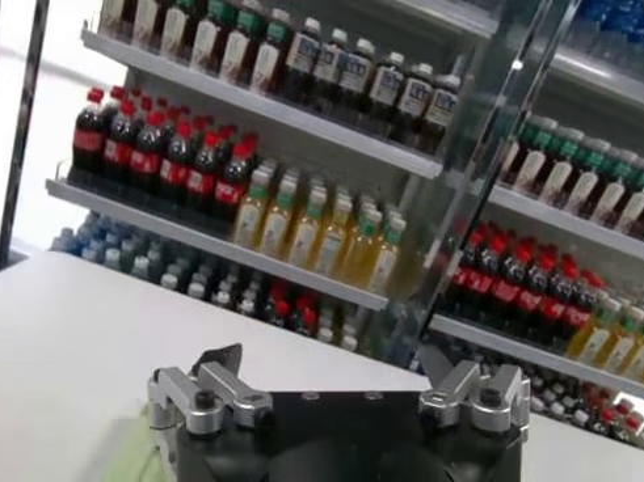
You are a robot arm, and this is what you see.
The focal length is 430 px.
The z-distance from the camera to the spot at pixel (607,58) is one hundred eleven centimetres.
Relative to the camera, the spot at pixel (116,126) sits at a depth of one hundred centimetres.
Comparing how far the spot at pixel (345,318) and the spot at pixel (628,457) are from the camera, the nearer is the spot at pixel (628,457).
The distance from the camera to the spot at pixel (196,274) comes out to one hundred nineteen centimetres.
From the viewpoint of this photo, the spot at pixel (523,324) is one hundred seventeen centimetres away.
